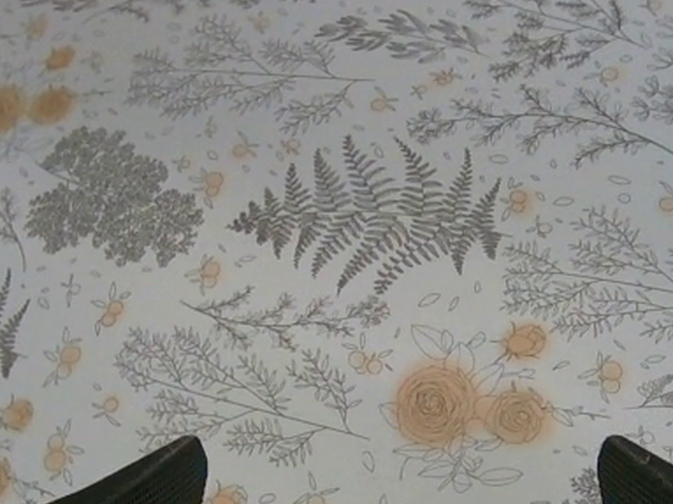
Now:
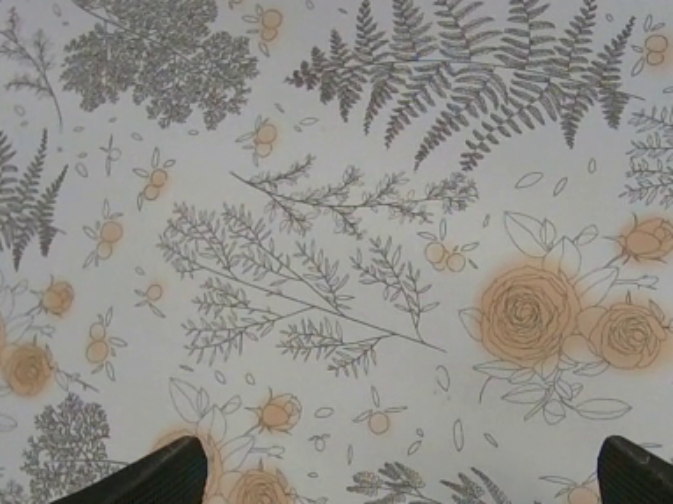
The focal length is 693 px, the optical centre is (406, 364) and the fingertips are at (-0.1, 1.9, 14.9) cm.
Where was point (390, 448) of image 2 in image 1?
out of view
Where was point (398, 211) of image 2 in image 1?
[324, 328]
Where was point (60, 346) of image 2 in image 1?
[19, 458]
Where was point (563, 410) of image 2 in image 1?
[468, 480]
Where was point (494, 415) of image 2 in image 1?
[413, 489]
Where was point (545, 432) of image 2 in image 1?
[455, 500]
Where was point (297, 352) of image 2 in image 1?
[242, 448]
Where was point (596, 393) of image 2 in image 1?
[494, 464]
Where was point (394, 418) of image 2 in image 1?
[329, 499]
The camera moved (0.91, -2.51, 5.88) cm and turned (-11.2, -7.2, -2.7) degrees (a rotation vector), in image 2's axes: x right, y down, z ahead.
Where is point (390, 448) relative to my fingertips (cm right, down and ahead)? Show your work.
Match in image 1: out of view, so can't triangulate
Estimated depth ~ 29.2 cm
Right of the camera = (x - centre x) * depth / focal length = (390 - 406) * 29.2 / 693 = -0.7 cm
Down from the camera = (y - centre y) * depth / focal length = (448 - 364) * 29.2 / 693 = 3.5 cm
From the fingertips = (right, down, depth) - fingertips = (-0.7, 3.5, 29.2) - (-0.1, 1.9, 14.9) = (-0.6, 1.6, 14.3) cm
Between the fingers? no
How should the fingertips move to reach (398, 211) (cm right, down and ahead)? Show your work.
Match in image 1: (324, 328)
Lens distortion: small
Without the rotation = (324, 328) rotated by (11.2, 7.2, 2.7) degrees = (416, 188)
Shift in y = 188 - 211 = -23 px
Pixels from centre = 188 - 364 = -176 px
Depth = (focal length * move down - pixels from centre * move ahead) / shift = (693 * (-2.51) - (-176) * 5.88) / (-23) = (-1739.43 - (-1034.88)) / (-23) = -704.55 / (-23) = 30.6 cm
Right of the camera = (x - centre x) * depth / focal length = (398 - 406) * 30.6 / 693 = -0.4 cm
Down from the camera = (y - centre y) * depth / focal length = (211 - 364) * 30.6 / 693 = -6.8 cm
From the fingertips = (right, down, depth) - fingertips = (-0.4, -6.8, 30.6) - (-0.1, 1.9, 14.9) = (-0.3, -8.7, 15.7) cm
Between the fingers? no
